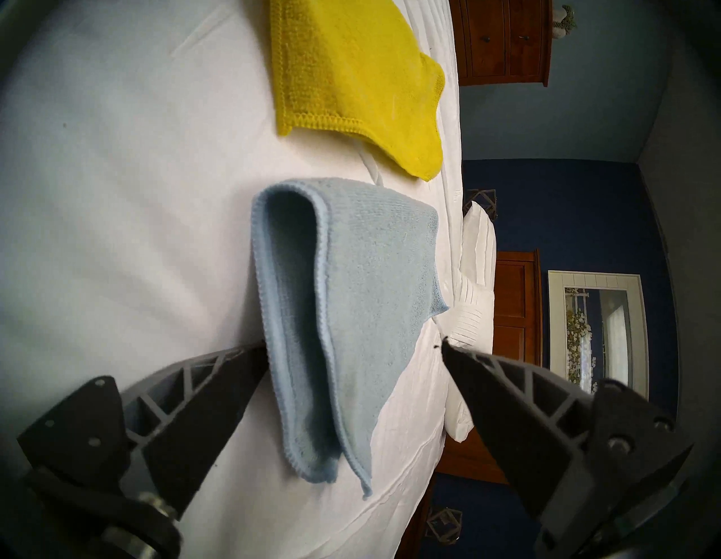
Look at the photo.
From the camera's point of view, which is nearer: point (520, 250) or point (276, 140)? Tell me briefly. Point (276, 140) is closer to the camera.
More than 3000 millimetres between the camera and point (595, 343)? no
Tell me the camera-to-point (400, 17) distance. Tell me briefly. It's roughly 184 millimetres from the lens.
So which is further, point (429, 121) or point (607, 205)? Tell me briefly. It would be point (607, 205).
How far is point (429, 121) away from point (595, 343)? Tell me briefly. About 2132 millimetres, straight-line.
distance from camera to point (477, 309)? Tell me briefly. 1182 millimetres.
